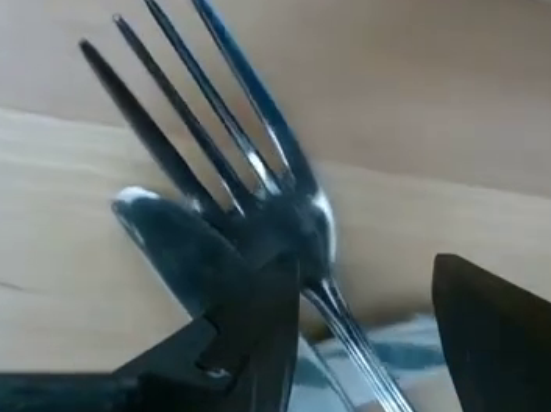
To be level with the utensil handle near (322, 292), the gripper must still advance 0.7 cm.
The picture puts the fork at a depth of 11.7 cm.
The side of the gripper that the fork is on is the left.
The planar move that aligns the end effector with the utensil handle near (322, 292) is 0.6 cm to the left and 0.9 cm down.
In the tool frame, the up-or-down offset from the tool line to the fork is 0.9 cm up.
